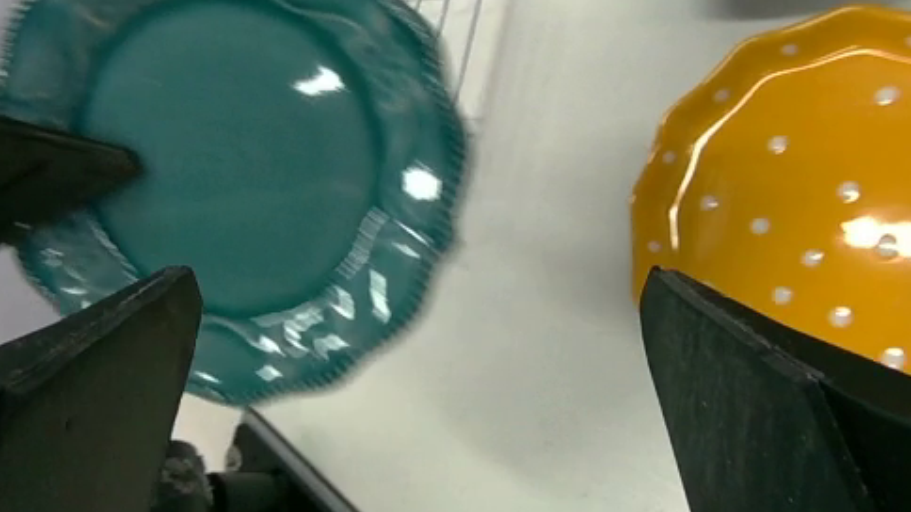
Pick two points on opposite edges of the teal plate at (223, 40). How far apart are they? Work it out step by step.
Actual span ≈ 19.0 cm
Edges: (15, 11), (433, 266)
Span in pixels = √((433 − 15)² + (266 − 11)²) = 490 px
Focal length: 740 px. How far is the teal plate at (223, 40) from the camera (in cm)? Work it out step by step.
Distance from the camera = focal length × actual span / span in pixels = 740 × 19.0 / 490 = 28.7 cm
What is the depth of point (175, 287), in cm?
13.6
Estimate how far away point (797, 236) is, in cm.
33.7
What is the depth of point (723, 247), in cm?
36.3
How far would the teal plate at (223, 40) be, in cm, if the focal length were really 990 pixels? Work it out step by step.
Distance from the camera = focal length × actual span / span in pixels = 990 × 19.0 / 490 = 38.4 cm
